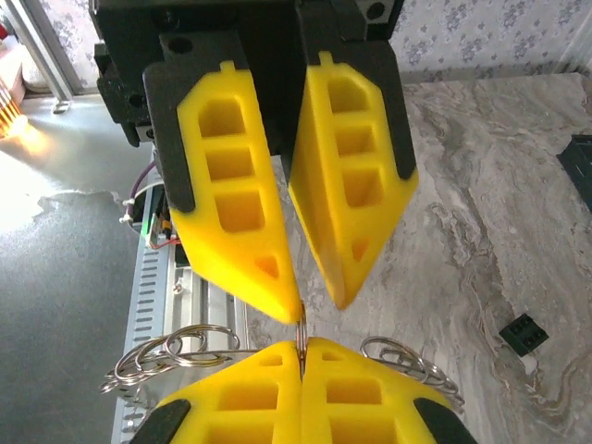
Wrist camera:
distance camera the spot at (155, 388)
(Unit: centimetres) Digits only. 35.0
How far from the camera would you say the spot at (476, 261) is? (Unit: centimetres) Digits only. 45.3
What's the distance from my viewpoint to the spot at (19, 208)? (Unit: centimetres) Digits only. 49.4
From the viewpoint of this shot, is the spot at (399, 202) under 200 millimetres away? Yep
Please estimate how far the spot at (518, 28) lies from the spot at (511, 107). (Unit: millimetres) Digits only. 183
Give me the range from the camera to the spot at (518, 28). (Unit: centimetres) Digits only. 70.1
